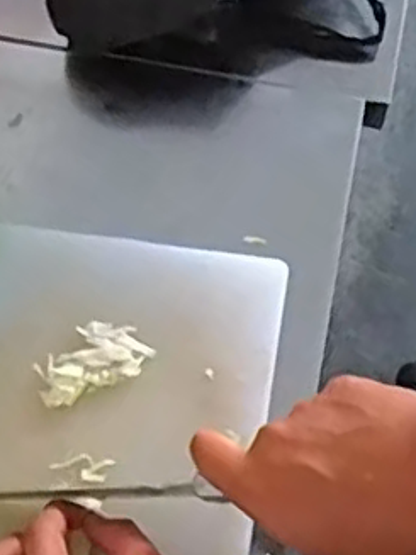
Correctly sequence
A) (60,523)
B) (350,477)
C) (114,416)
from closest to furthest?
(350,477) < (60,523) < (114,416)

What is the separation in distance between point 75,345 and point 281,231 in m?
0.148

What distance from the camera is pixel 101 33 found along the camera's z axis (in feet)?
2.004

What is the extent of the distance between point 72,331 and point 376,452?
221 millimetres

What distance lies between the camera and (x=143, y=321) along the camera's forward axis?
575 millimetres

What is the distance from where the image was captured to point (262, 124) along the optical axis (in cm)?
64.2

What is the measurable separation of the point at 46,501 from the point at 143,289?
0.454ft

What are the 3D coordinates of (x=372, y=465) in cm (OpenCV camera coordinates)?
(7.2, 8.3, 42.1)

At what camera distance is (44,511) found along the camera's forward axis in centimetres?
50.3

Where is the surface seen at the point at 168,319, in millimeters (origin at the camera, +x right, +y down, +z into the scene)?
(-24, 25, 574)

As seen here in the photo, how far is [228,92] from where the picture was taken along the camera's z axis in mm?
656

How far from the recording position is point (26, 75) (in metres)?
0.658

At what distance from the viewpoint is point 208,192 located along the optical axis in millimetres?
623

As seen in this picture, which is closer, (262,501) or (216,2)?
(262,501)

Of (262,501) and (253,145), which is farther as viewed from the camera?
(253,145)

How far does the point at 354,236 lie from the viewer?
4.734 ft

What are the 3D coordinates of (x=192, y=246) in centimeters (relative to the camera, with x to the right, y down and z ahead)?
(-1.0, -2.0, 60.8)

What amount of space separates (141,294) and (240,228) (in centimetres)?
8.0

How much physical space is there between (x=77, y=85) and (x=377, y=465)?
0.362m

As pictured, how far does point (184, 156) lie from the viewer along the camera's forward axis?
63.4 cm

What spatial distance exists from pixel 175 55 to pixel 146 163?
88 millimetres

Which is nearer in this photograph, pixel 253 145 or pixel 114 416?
pixel 114 416

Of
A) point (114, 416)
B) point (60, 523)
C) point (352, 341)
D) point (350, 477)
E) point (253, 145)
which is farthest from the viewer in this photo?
point (352, 341)
